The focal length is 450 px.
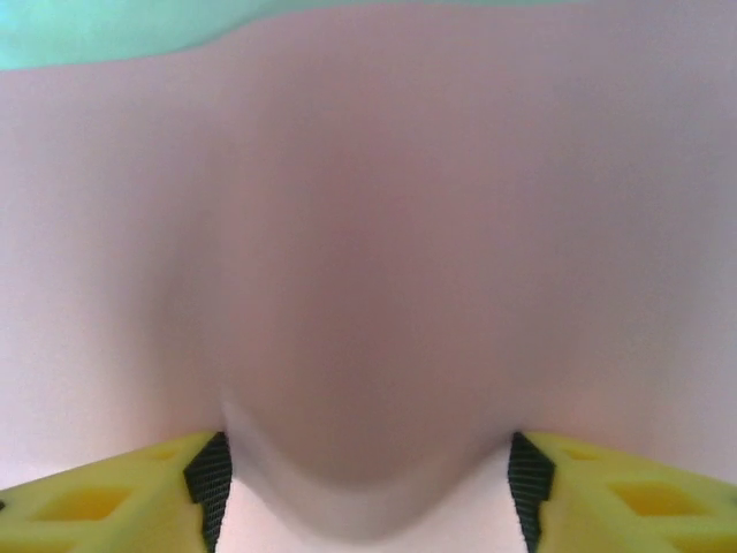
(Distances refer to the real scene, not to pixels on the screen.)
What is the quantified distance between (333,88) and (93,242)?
0.050 m

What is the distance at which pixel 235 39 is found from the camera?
0.226 feet

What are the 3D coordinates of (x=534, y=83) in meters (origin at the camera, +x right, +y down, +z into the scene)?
(0.026, -0.031, 0.070)

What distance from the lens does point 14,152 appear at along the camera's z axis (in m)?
0.075

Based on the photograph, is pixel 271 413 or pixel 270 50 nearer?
pixel 270 50

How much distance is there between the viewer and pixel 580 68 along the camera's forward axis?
0.069 m

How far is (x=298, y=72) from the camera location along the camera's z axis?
7.0cm

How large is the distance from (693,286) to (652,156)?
0.084 feet

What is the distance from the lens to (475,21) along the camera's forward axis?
6.7 cm

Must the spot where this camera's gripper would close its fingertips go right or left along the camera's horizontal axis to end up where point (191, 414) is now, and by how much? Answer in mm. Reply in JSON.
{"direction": "left", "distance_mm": 37}

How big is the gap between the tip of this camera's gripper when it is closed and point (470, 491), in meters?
0.024

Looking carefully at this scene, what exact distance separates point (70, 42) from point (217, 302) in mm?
47

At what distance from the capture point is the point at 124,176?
0.249 ft

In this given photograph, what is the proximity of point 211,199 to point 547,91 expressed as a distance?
0.189ft

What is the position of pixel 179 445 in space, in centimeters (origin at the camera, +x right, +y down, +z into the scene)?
(-3.5, 3.0, 8.2)

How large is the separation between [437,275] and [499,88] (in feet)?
0.105

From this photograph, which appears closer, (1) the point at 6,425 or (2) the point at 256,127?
(2) the point at 256,127

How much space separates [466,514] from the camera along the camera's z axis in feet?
0.324

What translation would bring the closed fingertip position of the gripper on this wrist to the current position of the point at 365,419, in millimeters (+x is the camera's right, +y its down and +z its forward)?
(-1, -7, -2)

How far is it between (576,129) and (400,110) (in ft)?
0.094

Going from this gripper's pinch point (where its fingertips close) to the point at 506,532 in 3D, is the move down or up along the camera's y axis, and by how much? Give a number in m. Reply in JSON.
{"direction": "down", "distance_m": 0.021}

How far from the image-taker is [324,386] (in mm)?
89

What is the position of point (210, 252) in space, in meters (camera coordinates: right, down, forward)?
(-0.028, -0.005, 0.080)

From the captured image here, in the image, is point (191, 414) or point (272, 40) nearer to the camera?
point (272, 40)

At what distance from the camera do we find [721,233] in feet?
0.254
